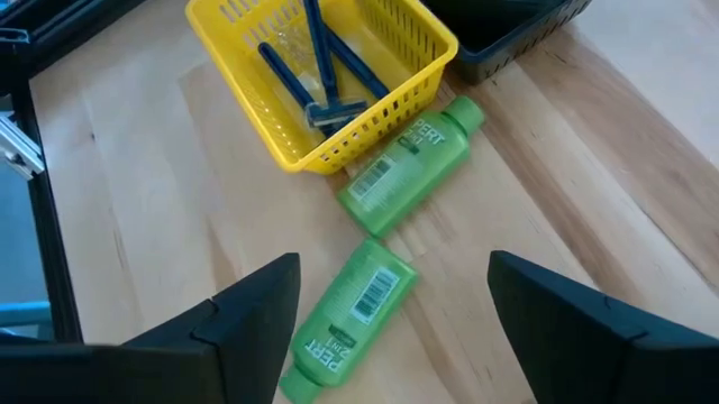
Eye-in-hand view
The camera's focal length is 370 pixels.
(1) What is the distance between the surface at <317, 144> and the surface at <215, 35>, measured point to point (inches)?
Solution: 4.0in
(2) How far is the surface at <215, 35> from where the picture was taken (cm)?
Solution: 24.6cm
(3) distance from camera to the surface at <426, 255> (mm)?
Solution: 218mm
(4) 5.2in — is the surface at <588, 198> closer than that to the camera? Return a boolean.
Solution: false
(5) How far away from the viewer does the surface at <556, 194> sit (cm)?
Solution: 20.9cm
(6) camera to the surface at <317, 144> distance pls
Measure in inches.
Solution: 9.9in
